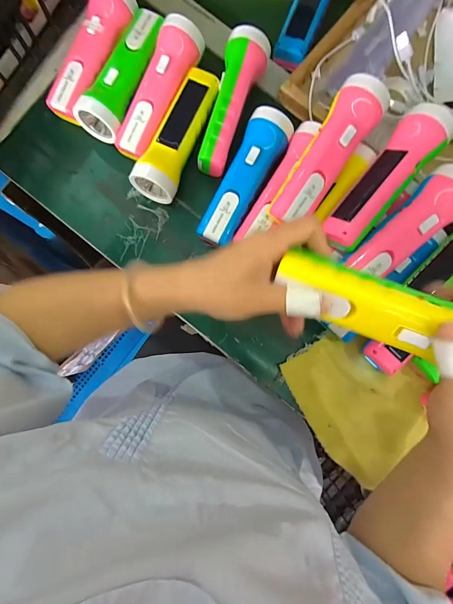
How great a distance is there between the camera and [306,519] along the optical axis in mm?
235

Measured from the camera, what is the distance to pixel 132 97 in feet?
1.20

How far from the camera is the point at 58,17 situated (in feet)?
1.26

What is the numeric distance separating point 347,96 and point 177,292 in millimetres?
265

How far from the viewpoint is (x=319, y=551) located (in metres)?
0.22

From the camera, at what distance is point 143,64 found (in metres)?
0.37

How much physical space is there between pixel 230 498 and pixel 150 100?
0.40 metres

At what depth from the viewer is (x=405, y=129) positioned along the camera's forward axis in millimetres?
321

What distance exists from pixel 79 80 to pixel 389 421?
54.2 centimetres

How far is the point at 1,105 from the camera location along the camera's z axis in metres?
0.38

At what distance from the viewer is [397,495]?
27.3 centimetres

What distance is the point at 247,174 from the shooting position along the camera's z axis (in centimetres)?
35.2

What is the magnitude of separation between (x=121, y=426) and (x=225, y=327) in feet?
0.60

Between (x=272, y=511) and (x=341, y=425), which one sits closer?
(x=272, y=511)

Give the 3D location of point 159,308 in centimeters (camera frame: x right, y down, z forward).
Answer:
(-5.3, 0.5, 24.6)

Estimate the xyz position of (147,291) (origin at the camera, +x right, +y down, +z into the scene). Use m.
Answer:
(-0.063, -0.008, 0.244)

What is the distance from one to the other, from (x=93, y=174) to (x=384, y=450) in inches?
19.20

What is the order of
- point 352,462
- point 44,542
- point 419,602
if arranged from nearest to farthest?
point 44,542 < point 419,602 < point 352,462

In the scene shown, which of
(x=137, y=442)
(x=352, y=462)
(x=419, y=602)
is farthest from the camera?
(x=352, y=462)

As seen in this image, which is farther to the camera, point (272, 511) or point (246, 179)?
point (246, 179)

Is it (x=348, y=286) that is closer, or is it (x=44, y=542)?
(x=44, y=542)

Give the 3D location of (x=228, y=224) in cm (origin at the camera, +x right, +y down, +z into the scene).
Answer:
(0.2, -8.9, 35.4)

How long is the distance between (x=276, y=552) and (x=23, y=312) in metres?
0.26
